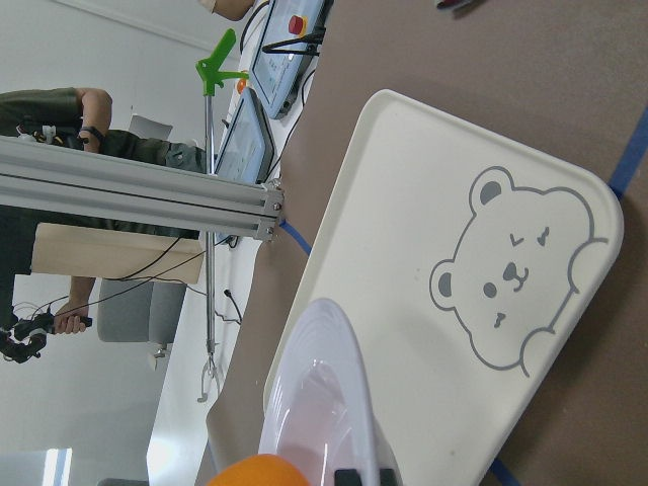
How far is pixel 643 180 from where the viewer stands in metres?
0.225

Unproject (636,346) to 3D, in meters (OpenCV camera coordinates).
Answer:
(0.147, 0.050, 0.219)

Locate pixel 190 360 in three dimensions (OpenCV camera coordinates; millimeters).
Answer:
(-342, 307, 1199)

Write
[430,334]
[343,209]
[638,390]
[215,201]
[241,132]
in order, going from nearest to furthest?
[638,390] < [430,334] < [343,209] < [215,201] < [241,132]

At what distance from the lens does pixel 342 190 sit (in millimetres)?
456

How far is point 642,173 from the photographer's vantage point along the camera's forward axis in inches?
8.88

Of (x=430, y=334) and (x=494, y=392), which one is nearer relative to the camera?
(x=494, y=392)

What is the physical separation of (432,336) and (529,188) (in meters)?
0.121

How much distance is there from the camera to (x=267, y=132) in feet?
3.138

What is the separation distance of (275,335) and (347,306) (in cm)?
16.5

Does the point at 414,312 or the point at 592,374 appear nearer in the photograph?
the point at 592,374

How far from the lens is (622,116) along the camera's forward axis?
0.238 meters

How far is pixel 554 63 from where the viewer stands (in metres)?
0.277

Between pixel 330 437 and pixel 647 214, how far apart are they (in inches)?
7.34

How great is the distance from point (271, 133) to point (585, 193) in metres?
0.761

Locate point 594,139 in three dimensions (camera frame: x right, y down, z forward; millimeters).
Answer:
(145, -55, 249)

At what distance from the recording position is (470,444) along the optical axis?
0.290 m

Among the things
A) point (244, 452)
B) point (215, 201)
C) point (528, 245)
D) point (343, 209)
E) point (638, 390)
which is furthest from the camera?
point (244, 452)

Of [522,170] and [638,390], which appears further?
[522,170]

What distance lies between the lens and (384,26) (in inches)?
17.55

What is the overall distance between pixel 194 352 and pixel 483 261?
1014 mm

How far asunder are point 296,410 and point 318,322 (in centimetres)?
4.8

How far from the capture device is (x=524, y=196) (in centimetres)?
27.9
